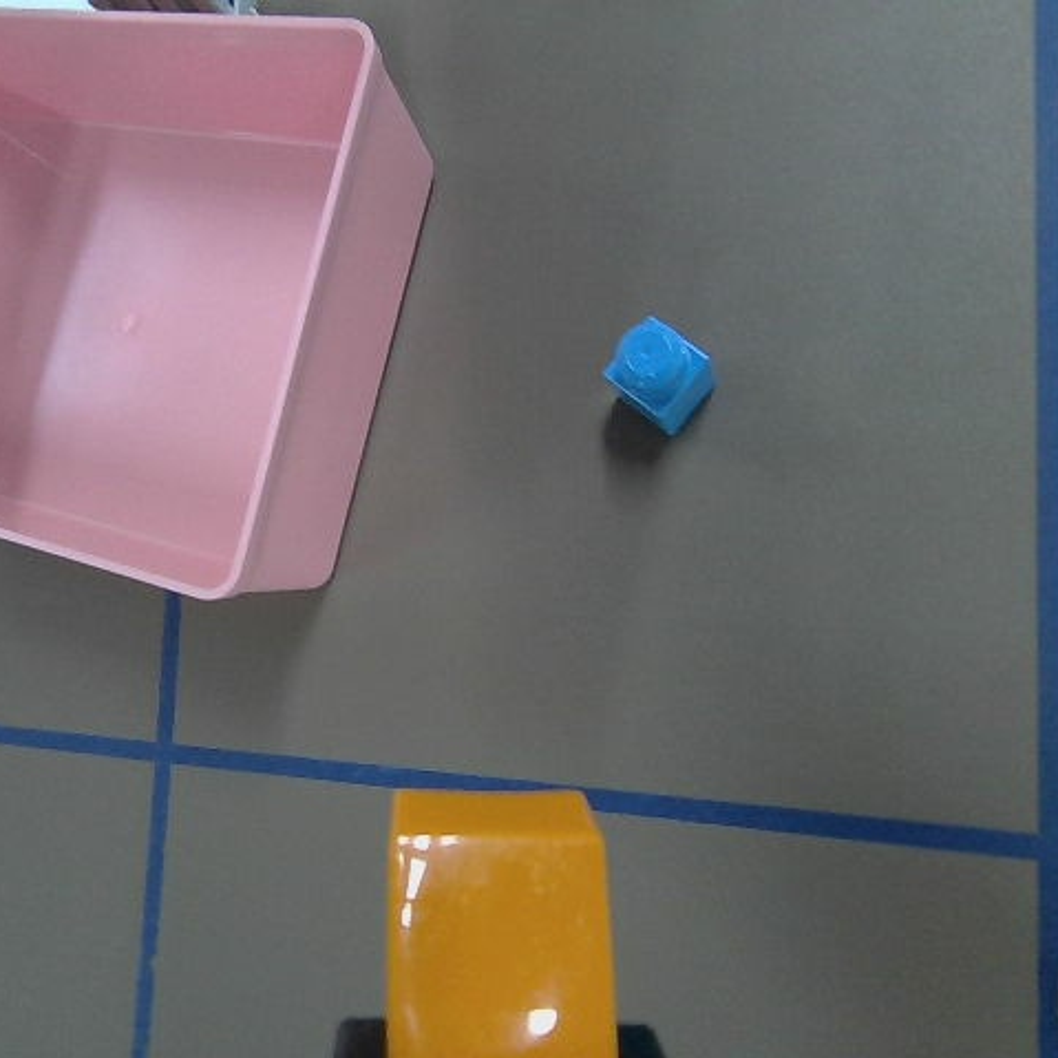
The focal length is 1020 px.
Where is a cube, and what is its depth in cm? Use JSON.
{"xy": [661, 372], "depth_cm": 39.9}
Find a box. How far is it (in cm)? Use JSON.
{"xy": [345, 290], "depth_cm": 43.5}
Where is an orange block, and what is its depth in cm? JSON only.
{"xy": [498, 919], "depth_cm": 14.2}
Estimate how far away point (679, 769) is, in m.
0.430
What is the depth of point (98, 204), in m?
0.576
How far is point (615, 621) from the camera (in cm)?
44.7
